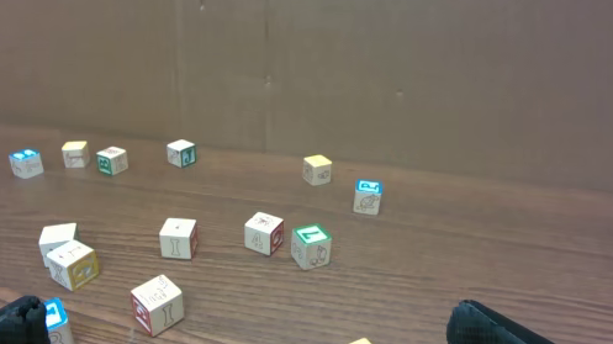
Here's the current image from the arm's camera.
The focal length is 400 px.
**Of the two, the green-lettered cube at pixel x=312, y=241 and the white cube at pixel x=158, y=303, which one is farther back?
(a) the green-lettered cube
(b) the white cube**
a

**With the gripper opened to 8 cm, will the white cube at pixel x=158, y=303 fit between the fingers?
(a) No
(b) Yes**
b

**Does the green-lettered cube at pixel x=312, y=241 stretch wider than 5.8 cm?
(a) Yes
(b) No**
b

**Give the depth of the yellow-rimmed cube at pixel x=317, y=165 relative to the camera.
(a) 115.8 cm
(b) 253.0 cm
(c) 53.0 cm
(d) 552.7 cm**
c

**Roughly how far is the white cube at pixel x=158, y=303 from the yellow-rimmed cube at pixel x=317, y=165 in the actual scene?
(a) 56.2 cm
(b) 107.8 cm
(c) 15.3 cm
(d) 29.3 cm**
d

